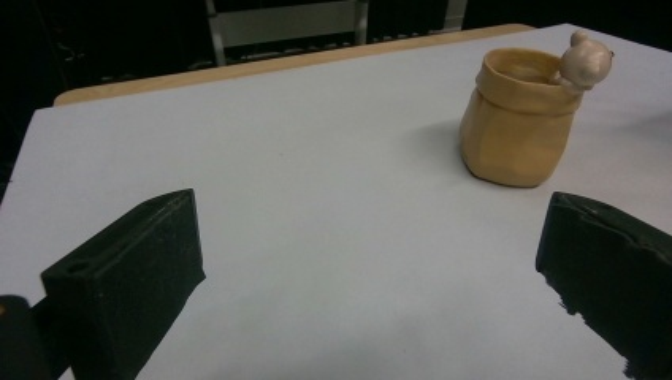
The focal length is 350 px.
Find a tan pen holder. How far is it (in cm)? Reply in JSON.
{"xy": [519, 114], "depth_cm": 22.7}
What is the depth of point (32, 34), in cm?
103.0
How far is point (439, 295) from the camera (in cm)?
19.1
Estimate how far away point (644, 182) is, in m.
0.27
